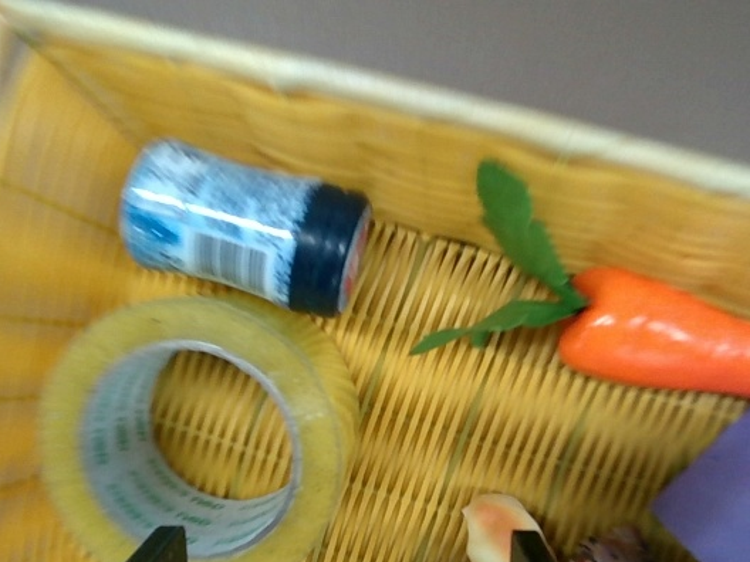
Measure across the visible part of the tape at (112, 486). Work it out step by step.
Physical span ≈ 11.1 cm
Edges: (45, 389), (342, 486)
Span in pixels = √((342 − 45)² + (486 − 389)²) = 312 px
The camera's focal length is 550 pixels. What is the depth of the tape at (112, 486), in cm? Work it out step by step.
Depth = focal length × physical span / span in pixels = 550 × 11.1 / 312 = 19.6 cm
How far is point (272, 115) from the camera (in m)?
0.180
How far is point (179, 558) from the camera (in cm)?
14.5
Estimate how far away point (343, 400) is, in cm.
21.7
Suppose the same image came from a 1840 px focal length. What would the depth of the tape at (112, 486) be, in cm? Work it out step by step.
Depth = focal length × physical span / span in pixels = 1840 × 11.1 / 312 = 65.5 cm
